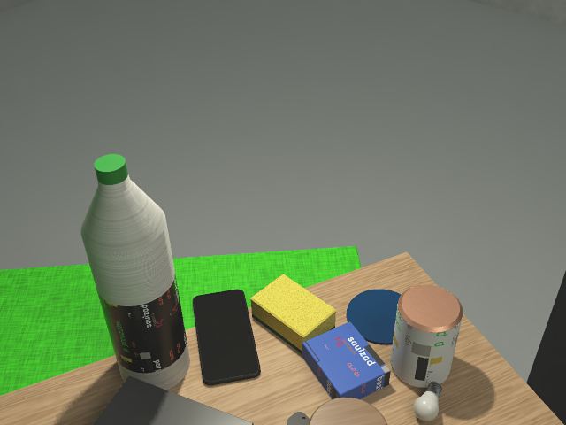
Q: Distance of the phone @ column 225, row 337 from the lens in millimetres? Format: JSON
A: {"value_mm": 856}
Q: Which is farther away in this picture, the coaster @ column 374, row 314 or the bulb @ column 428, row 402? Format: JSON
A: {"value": "coaster"}
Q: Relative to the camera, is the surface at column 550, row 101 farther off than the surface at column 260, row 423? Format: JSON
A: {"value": true}
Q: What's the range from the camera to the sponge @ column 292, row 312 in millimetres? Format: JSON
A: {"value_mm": 849}
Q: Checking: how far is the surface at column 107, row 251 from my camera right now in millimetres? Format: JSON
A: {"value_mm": 655}
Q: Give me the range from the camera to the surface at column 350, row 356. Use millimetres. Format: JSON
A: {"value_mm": 802}
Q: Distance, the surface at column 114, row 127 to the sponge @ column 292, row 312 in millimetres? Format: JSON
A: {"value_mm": 2142}
